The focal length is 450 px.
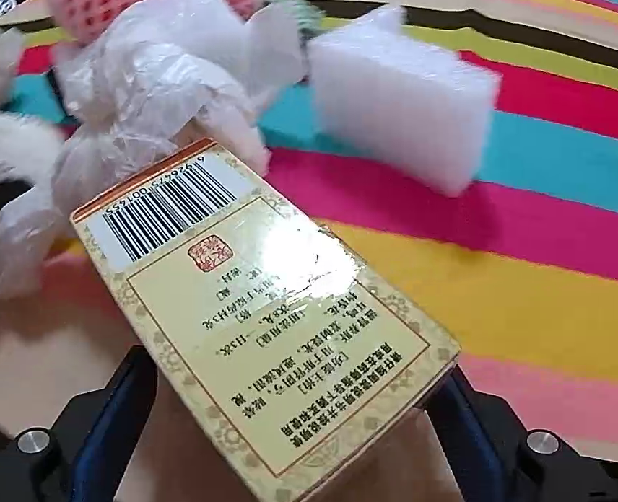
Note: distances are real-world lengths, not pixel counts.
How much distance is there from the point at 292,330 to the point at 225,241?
27 millimetres

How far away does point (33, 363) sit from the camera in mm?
139

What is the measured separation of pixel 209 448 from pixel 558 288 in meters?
0.134

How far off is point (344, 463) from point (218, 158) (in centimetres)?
8.3

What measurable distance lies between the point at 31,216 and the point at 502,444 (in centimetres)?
15.7

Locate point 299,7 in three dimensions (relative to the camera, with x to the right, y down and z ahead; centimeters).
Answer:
(-0.5, -16.3, 26.8)

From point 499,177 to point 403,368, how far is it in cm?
13.9

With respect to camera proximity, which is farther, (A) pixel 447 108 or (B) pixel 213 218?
(A) pixel 447 108

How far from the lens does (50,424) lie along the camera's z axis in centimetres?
12.5

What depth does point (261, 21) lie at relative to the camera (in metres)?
0.155

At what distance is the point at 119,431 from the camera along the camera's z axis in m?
0.083

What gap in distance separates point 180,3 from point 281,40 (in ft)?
0.158

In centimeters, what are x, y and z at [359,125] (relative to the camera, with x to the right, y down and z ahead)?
(2.2, -5.5, 18.9)

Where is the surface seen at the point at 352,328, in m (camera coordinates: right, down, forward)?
(0.009, 0.015, 0.087)

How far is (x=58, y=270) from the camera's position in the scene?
167 millimetres

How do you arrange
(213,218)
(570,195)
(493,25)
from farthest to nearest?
(493,25), (570,195), (213,218)

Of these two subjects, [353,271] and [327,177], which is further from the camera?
[327,177]

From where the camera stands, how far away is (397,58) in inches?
6.43

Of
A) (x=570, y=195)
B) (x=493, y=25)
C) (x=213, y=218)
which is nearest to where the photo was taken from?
(x=213, y=218)

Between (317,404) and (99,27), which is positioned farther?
(99,27)

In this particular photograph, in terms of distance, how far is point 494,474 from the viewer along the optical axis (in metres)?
0.070

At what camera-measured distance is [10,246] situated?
0.441 feet

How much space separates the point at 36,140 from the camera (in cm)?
15.2
